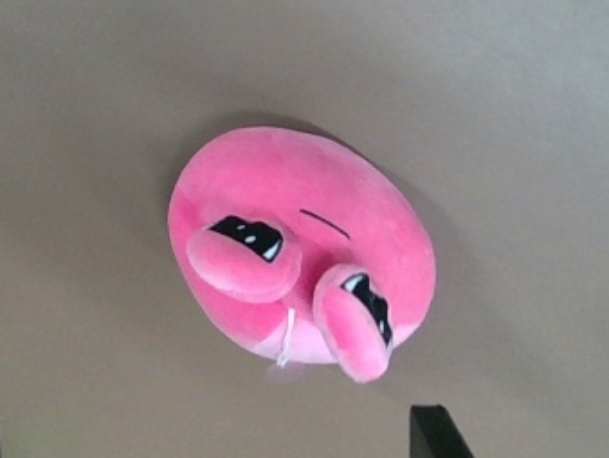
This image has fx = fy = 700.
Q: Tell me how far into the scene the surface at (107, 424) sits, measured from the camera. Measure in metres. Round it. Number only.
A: 0.64
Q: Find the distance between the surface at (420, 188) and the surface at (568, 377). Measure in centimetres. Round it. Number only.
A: 18
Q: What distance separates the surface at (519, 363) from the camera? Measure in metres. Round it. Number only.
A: 0.55
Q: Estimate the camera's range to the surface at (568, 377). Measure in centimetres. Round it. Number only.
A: 55
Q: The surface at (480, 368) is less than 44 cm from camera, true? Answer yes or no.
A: no
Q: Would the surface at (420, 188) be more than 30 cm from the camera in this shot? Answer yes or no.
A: yes
